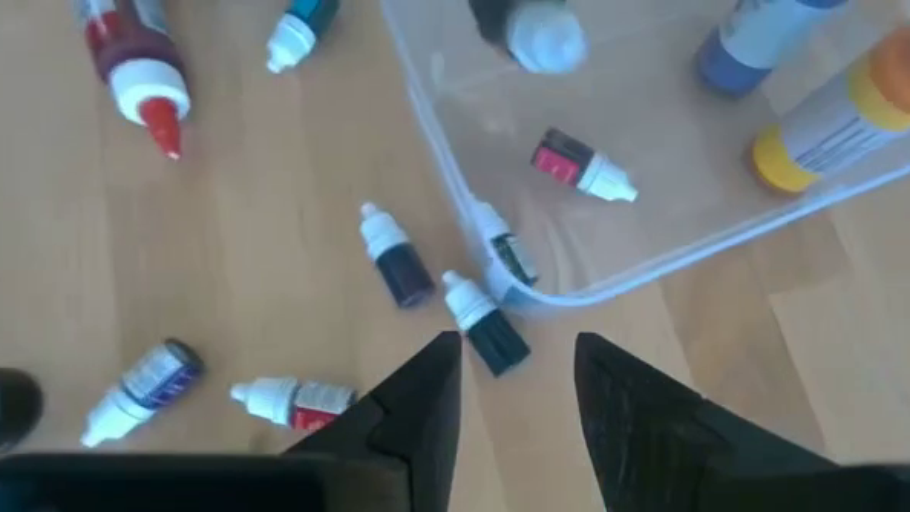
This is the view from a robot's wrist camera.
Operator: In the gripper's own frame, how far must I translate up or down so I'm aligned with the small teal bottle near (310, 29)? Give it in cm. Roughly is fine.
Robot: 8 cm up
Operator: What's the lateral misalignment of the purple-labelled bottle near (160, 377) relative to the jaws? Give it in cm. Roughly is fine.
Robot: 13 cm to the left
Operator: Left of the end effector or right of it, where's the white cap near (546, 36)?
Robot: right
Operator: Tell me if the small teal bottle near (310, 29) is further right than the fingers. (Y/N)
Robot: N
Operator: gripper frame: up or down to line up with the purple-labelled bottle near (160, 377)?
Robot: down
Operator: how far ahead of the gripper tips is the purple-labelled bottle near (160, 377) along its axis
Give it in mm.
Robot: 67 mm
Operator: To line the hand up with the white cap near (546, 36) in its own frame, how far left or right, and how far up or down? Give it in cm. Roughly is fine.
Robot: 1 cm to the right and 7 cm up
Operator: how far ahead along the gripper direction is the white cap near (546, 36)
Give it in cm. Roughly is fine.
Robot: 5 cm
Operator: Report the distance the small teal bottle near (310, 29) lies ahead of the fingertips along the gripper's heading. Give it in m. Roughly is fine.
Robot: 0.17 m
